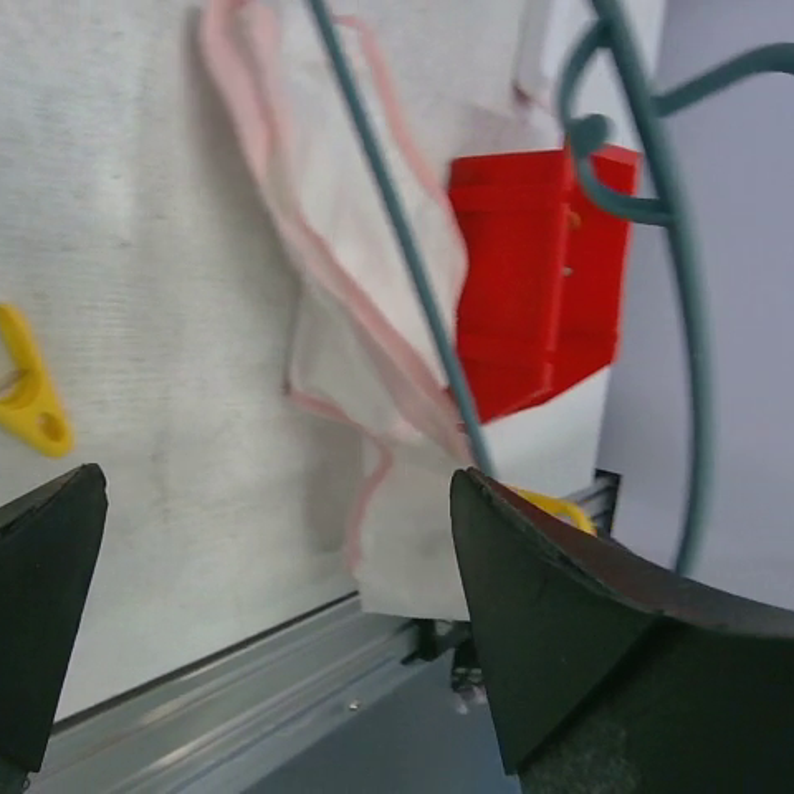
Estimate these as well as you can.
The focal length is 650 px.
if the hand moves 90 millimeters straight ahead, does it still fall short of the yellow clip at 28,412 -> no
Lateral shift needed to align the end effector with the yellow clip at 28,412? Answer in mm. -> 89 millimeters left
